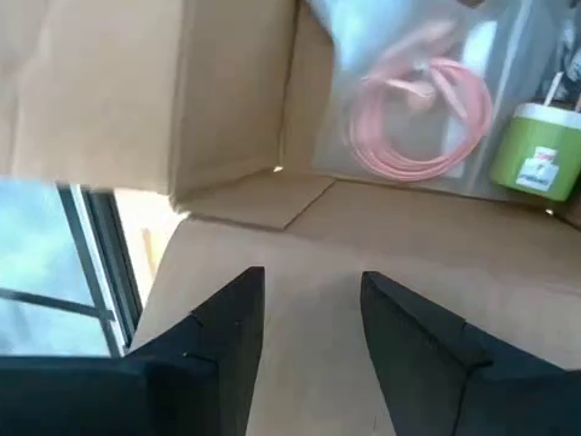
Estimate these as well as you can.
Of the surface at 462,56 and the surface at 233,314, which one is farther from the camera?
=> the surface at 462,56
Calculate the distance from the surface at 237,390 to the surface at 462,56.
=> approximately 24.3 cm
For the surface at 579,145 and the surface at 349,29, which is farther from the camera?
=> the surface at 349,29
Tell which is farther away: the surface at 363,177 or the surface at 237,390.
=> the surface at 363,177
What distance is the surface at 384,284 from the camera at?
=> approximately 9.4 cm
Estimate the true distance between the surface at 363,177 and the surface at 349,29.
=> approximately 9.6 cm
